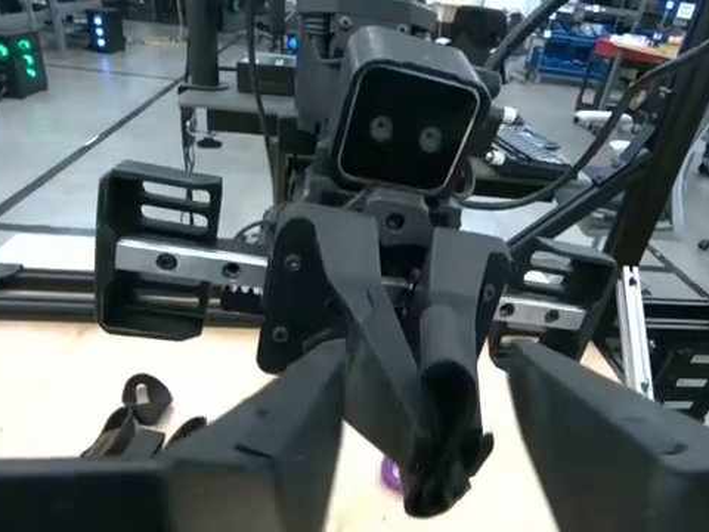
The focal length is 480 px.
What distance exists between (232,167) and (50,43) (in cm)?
374.4

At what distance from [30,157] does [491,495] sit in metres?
3.394

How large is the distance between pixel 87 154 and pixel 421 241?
3450mm

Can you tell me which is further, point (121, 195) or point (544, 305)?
point (544, 305)

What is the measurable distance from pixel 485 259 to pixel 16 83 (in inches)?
186.72

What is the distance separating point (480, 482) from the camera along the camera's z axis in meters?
0.393

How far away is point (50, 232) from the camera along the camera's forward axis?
7.474 ft

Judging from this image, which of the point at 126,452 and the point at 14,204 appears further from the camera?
the point at 14,204

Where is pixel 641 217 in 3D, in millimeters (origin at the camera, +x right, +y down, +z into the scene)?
(312, -52, 499)

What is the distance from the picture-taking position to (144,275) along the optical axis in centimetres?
17.1

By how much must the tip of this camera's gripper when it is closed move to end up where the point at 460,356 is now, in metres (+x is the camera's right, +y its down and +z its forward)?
(0.008, 0.001, 0.003)

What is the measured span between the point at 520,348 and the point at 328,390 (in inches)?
1.68

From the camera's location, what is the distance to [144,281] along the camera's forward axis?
17.2 cm

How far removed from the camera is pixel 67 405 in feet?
1.395

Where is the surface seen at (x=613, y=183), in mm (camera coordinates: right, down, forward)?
(269, -85, 478)

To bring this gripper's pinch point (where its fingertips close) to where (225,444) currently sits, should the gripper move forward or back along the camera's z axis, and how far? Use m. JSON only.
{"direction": "back", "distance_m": 0.047}

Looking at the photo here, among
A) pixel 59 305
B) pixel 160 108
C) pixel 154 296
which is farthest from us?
pixel 160 108

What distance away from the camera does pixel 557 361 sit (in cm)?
8.9

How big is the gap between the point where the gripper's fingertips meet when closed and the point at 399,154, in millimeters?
91

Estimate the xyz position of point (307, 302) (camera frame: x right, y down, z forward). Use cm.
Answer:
(-1.5, 1.2, 15.5)

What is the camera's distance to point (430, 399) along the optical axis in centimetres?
10.9

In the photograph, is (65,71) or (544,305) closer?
(544,305)

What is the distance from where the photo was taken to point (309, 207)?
149 millimetres

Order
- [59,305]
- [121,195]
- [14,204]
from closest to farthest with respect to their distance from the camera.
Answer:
1. [121,195]
2. [59,305]
3. [14,204]

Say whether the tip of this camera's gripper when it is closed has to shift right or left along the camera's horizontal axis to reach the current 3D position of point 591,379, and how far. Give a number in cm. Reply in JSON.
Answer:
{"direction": "right", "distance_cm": 2.4}

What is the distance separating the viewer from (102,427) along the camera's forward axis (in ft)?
1.315

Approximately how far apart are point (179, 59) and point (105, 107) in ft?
5.658
